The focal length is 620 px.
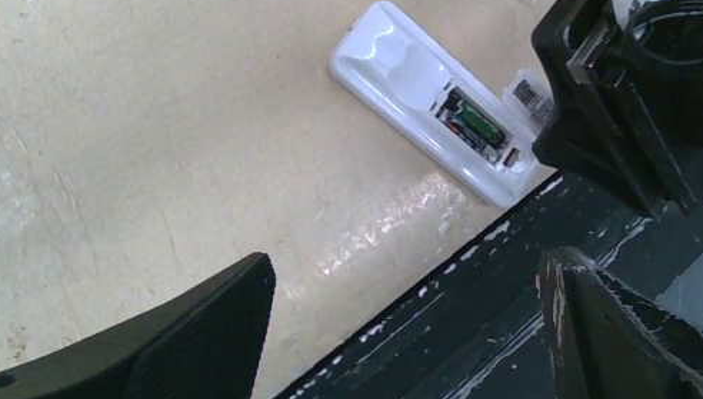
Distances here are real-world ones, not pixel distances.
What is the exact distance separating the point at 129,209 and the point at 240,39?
9.5 cm

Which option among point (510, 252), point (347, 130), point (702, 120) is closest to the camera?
point (702, 120)

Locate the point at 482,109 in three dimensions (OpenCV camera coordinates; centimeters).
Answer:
(7.2, -4.9, 32.7)

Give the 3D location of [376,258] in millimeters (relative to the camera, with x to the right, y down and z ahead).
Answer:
(15, 31, 336)

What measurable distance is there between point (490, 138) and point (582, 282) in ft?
0.739

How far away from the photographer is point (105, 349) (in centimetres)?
9.2

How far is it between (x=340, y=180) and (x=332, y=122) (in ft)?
0.101

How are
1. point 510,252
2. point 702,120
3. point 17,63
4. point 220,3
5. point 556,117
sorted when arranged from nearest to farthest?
point 702,120 < point 556,117 < point 17,63 < point 220,3 < point 510,252

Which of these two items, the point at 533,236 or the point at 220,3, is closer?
the point at 220,3

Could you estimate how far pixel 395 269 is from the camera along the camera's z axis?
34.0 centimetres

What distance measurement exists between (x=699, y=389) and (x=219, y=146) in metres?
0.268

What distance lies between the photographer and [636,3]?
0.178 m

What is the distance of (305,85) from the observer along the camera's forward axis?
317 millimetres

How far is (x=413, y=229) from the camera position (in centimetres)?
34.1

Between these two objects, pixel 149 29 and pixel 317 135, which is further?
pixel 317 135

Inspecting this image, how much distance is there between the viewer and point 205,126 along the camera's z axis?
305 mm

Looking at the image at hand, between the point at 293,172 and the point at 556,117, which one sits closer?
the point at 556,117

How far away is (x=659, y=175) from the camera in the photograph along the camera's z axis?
21.2 cm

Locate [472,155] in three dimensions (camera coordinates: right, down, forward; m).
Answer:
(0.066, -0.024, 0.326)

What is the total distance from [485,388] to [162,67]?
24.3 centimetres

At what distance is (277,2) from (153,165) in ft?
0.324

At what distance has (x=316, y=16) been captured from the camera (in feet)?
1.036

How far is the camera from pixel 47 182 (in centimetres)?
28.8
